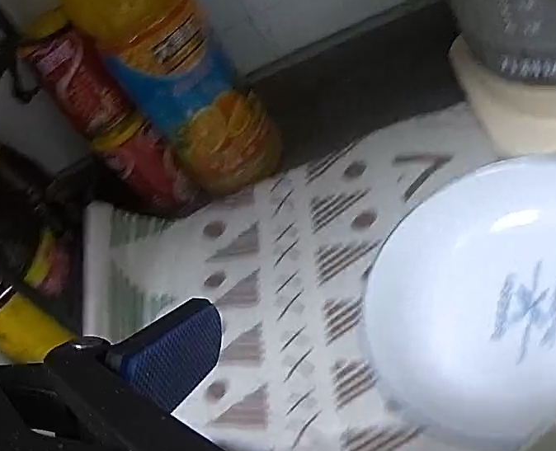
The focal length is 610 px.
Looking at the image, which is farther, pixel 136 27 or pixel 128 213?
pixel 128 213

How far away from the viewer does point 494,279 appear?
329mm

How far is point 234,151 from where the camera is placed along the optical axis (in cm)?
46.1

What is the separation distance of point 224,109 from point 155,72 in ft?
0.20

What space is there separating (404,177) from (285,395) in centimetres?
16.6

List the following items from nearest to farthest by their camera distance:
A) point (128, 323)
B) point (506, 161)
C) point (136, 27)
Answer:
point (506, 161)
point (136, 27)
point (128, 323)

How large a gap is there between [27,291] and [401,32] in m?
0.34

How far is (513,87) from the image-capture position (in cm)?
34.8

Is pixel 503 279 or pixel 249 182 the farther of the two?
pixel 249 182

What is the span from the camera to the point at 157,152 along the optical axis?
0.49m

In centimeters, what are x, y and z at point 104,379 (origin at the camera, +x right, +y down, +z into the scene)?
(-2.6, 2.3, 8.7)

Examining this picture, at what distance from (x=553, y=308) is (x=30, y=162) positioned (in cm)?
40.4

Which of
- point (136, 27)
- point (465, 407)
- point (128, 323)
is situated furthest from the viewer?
point (128, 323)

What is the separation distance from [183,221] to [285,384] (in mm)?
184

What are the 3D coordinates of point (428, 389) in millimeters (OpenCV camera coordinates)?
(76, 88, 310)

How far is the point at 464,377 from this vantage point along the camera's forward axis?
308 mm

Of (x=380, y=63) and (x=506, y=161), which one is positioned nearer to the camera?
(x=506, y=161)

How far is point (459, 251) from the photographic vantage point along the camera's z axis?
0.34m

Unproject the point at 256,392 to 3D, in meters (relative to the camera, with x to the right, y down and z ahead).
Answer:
(-0.016, 0.103, 0.371)

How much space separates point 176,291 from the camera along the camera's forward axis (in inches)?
18.09

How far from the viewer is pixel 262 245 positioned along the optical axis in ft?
1.47

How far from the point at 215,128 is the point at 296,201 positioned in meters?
0.08

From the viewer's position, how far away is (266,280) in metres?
0.42
